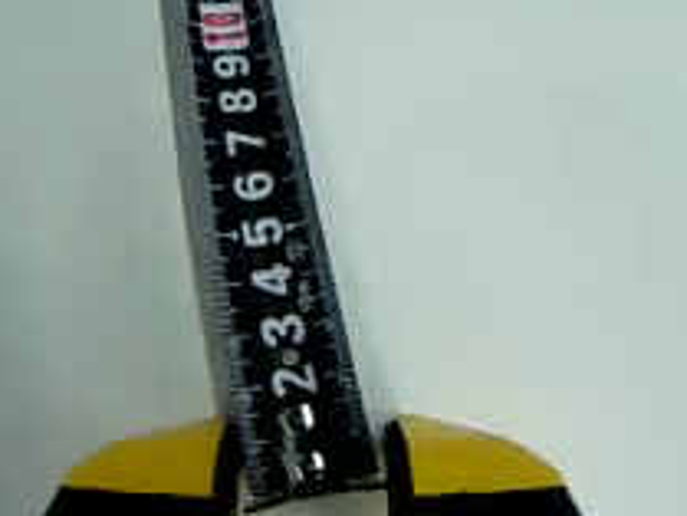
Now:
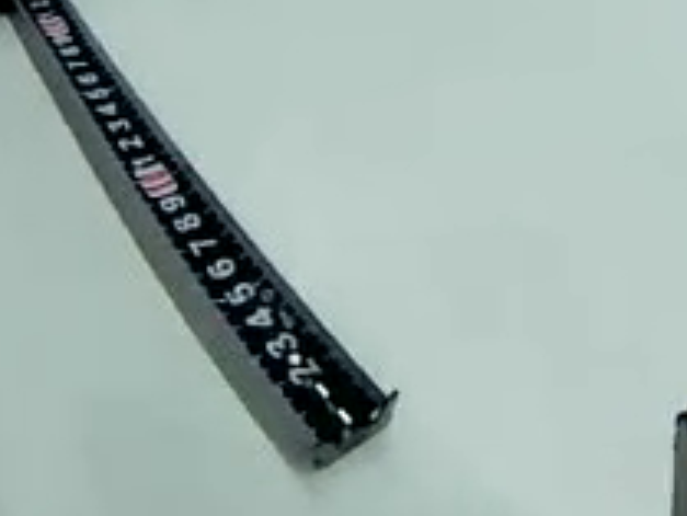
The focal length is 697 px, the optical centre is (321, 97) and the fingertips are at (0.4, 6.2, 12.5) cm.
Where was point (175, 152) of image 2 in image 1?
out of view
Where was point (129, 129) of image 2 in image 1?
out of view
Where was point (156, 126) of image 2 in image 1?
out of view
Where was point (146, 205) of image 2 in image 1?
[195, 56]
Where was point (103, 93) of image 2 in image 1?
out of view
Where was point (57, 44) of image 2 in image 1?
out of view
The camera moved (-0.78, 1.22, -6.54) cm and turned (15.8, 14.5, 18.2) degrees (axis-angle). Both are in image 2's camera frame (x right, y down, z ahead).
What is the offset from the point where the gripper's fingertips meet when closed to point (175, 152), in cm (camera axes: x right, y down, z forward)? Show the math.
Match in image 1: out of view, so can't triangulate
Estimated depth ≈ 22.5 cm
Right of the camera = (x - centre x) · depth / focal length = (175 - 321) · 22.5 / 697 = -4.7 cm
Down from the camera = (y - centre y) · depth / focal length = (152 - 97) · 22.5 / 697 = 1.8 cm
Offset = (right, down, depth) - fingertips = (-4.7, 1.8, 22.5) - (0.4, 6.2, 12.5) = (-5.1, -4.4, 10.0) cm
Between the fingers? no
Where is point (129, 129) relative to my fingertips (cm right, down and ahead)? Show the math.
Match in image 1: out of view, so can't triangulate
Estimated depth ≈ 23.2 cm
Right of the camera ≈ -6.6 cm
Down from the camera ≈ 1.1 cm
Offset = (right, down, depth) - fingertips = (-6.6, 1.1, 23.2) - (0.4, 6.2, 12.5) = (-7.0, -5.1, 10.7) cm
Between the fingers? no
